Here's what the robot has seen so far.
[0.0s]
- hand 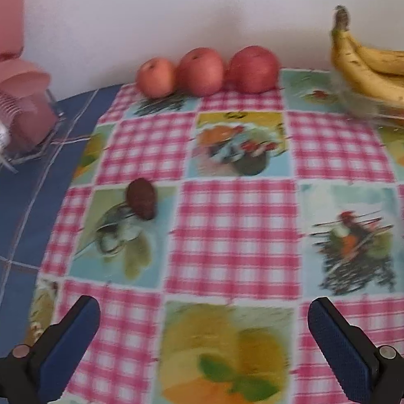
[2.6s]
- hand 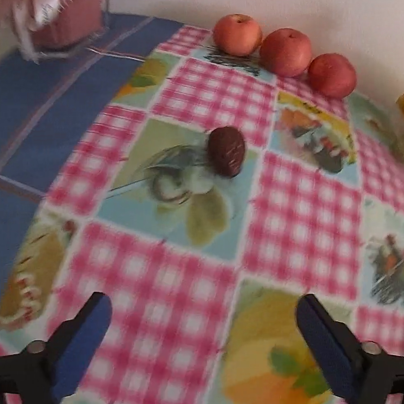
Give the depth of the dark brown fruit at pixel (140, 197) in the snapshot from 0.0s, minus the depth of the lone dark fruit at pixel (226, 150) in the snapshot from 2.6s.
1.8 inches.

